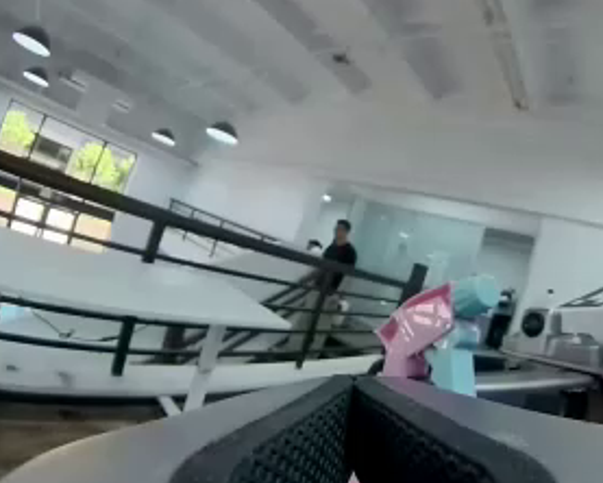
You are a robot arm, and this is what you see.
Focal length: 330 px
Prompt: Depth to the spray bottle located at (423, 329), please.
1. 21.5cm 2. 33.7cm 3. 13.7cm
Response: 3.

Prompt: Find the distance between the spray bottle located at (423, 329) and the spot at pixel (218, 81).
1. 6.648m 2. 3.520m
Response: 1.

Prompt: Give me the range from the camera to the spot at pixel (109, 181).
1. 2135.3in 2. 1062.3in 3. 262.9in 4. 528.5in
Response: 3.

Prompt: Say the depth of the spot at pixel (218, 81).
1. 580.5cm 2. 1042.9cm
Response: 1.

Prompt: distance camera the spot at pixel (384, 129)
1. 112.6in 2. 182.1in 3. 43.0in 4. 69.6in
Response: 2.

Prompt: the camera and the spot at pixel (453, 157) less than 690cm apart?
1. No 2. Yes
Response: 2.

